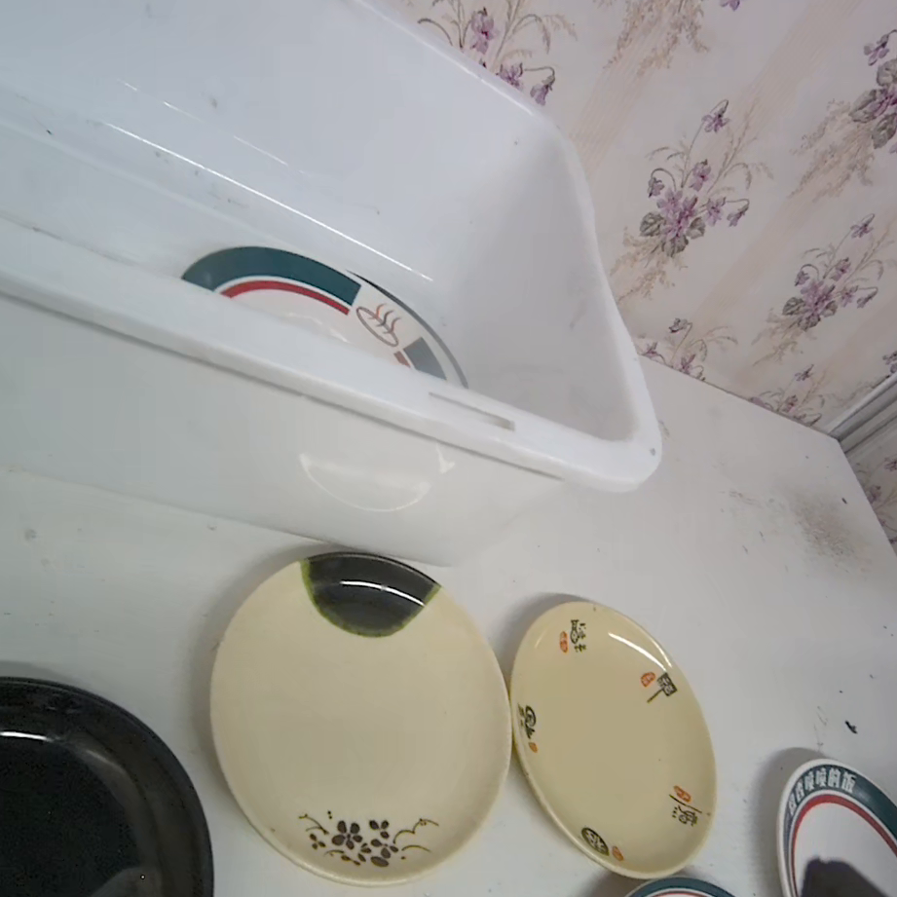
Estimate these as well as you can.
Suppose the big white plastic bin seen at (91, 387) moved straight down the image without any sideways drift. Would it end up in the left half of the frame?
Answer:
Yes
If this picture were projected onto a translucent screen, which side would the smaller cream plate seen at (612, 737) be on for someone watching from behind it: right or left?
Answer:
Left
